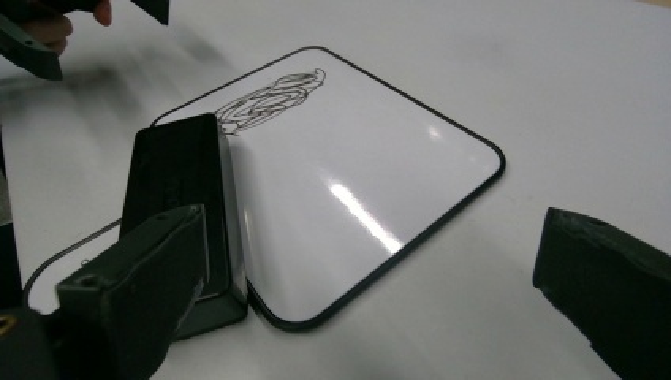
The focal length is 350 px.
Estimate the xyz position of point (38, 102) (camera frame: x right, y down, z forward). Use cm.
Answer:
(-26.5, -7.8, 30.5)

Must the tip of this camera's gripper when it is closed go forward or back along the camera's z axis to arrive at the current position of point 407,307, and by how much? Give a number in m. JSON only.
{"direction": "forward", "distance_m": 0.044}

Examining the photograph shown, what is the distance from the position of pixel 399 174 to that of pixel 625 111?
15.9 centimetres

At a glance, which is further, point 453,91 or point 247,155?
point 453,91

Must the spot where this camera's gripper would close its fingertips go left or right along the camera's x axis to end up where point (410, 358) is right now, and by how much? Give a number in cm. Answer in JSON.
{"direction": "right", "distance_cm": 2.3}

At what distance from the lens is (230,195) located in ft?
0.61

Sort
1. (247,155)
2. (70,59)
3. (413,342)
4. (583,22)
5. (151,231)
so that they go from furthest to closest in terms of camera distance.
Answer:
(70,59) > (583,22) > (247,155) > (413,342) > (151,231)

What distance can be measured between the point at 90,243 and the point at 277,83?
171 mm

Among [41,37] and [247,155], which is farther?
[41,37]

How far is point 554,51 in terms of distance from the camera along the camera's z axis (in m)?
0.27

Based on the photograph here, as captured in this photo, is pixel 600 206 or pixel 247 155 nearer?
pixel 600 206

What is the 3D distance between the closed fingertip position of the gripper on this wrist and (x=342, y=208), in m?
0.08

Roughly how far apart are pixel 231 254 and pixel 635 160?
0.746 feet

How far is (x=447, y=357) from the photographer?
14.1 centimetres

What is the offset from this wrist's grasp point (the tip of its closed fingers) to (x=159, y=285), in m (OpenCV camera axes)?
(-0.043, 0.012, -0.046)

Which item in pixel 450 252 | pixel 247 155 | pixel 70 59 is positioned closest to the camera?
pixel 450 252

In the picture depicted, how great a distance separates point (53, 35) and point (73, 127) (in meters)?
0.07

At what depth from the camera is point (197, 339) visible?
15.6 cm

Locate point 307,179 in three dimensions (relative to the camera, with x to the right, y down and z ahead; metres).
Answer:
(-0.016, -0.006, 0.208)

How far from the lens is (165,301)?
0.223 ft

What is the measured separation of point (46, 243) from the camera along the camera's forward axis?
0.662 ft

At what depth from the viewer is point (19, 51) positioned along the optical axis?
7.69 inches

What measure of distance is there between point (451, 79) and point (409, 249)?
155 millimetres

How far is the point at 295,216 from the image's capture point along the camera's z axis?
0.630 ft

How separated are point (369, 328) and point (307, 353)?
0.03 m

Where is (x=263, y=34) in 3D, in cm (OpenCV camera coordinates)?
(-7.1, -15.5, 34.2)

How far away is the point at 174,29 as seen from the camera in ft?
1.22
